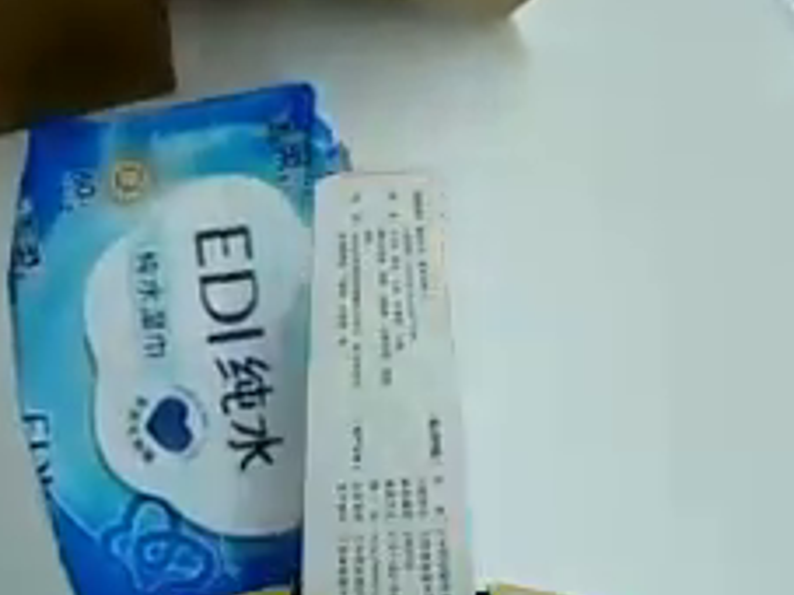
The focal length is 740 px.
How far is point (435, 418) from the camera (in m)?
0.122
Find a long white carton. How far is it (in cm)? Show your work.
Pixel: (383, 477)
Edge pixels: (309, 462), (459, 462)
Span in pixels = 459 − 309 = 150 px
Real span ≈ 2.5 cm
Distance from the camera = focal length × real span / span in pixels = 740 × 2.5 / 150 = 12.3 cm
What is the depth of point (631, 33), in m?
0.314
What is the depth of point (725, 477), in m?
0.254
